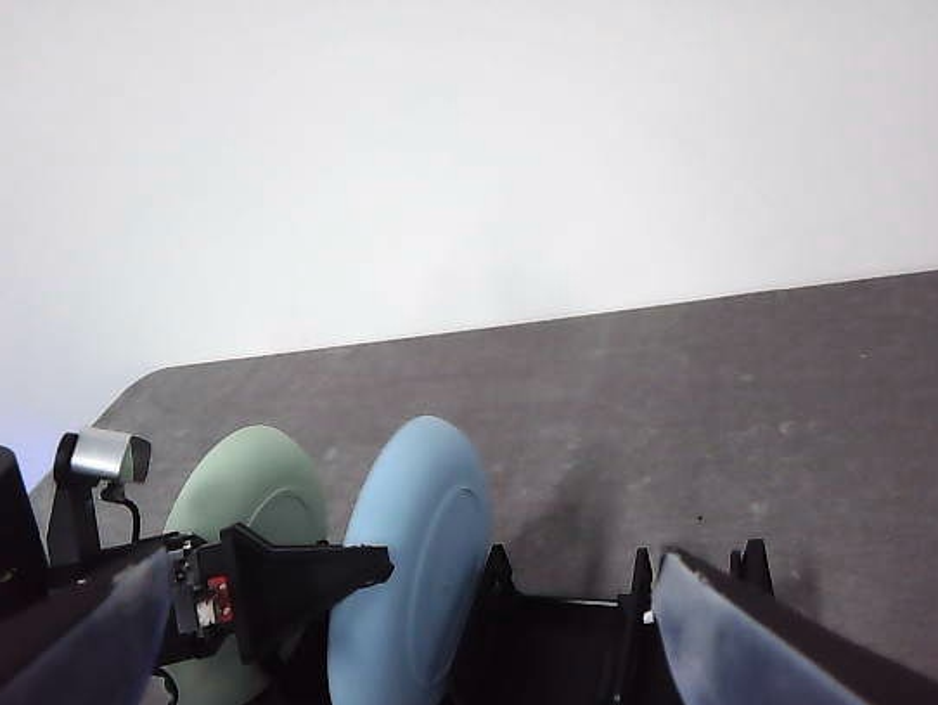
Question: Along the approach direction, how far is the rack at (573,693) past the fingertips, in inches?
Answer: Roughly 11.0in ahead of the tips.

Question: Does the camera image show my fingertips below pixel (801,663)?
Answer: No.

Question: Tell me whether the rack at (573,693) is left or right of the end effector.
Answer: Right, judging by the image.

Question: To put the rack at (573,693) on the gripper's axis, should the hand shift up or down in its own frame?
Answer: Move the gripper down.

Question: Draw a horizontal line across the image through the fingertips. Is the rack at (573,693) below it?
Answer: Yes.

